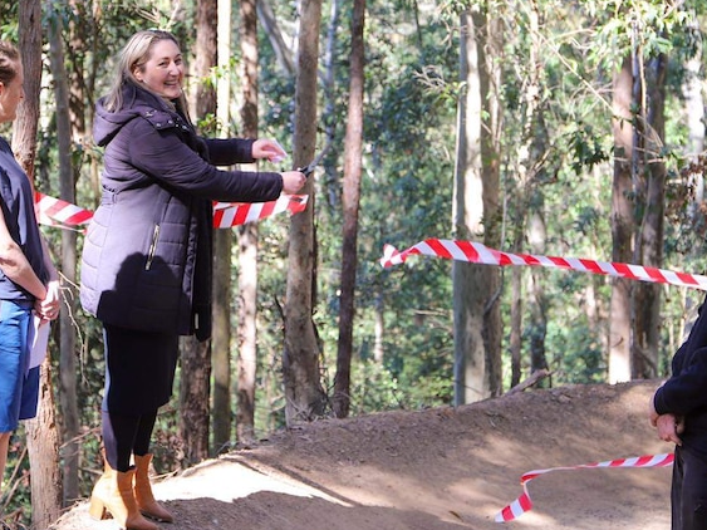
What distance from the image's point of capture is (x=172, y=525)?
6.07 m

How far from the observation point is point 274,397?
27377 millimetres

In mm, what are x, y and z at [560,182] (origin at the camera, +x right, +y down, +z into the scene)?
(4485, -1782, 26337)

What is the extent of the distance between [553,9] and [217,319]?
771 centimetres

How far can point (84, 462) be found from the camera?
62.9 ft

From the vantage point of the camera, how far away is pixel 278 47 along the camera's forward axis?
23458 mm

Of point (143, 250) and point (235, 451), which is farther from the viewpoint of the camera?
point (235, 451)

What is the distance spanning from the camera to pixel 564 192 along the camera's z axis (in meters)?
28.7

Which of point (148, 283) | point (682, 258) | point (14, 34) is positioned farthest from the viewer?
point (682, 258)

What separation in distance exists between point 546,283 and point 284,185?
82.1 feet

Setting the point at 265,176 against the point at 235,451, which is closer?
the point at 265,176

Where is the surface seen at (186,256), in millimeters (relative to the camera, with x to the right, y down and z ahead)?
(-717, -35, 5318)

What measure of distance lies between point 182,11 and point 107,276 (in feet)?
50.0

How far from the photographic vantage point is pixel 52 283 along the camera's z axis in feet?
16.0

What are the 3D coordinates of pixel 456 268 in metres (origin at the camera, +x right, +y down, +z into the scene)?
(1.59, 0.05, 18.83)

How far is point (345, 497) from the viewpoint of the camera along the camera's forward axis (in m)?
7.57

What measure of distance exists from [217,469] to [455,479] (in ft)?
6.29

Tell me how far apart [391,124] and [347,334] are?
809cm

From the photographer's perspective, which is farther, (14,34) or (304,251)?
(14,34)

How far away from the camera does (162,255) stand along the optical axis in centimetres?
524

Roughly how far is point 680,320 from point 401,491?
20.9 m

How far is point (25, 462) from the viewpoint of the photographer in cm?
1871

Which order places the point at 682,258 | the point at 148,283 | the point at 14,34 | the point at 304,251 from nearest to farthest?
the point at 148,283 → the point at 304,251 → the point at 14,34 → the point at 682,258
